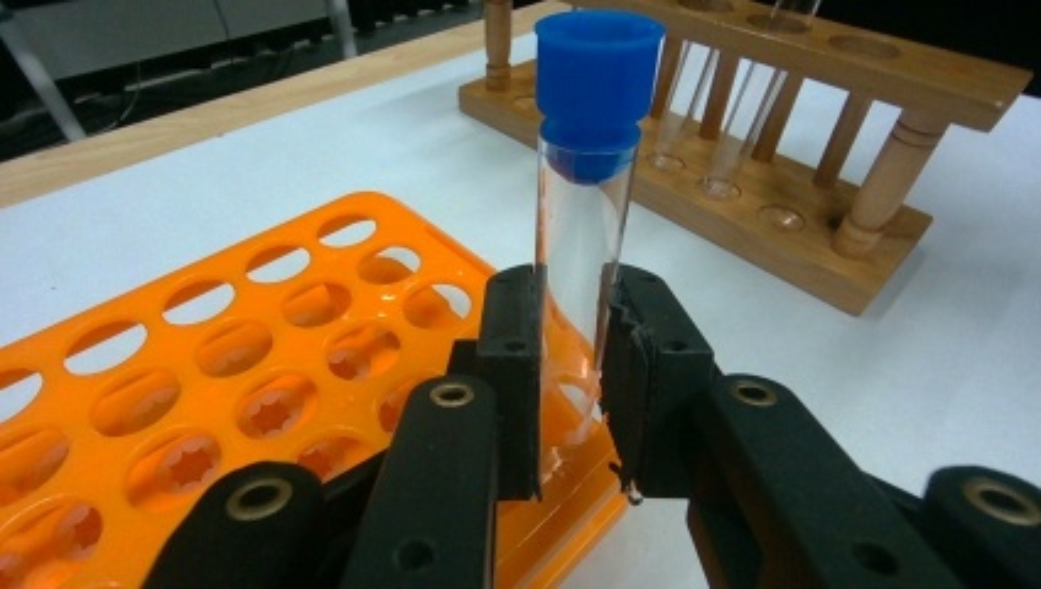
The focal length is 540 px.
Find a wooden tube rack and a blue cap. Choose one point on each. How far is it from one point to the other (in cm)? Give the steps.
Wooden tube rack: pixel (828, 231), depth ~ 21.8 cm
Blue cap: pixel (597, 42), depth ~ 5.4 cm
Offset across the image ~ 11.9 cm
Depth offset = 21.8 - 5.4 = 16.4 cm
Distance = sqrt(offset across the image**2 + depth offset**2) = sqrt(11.9**2 + 16.4**2) = 20.3 cm
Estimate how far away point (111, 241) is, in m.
0.233
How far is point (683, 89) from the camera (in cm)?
33.9
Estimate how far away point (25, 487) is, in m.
0.107
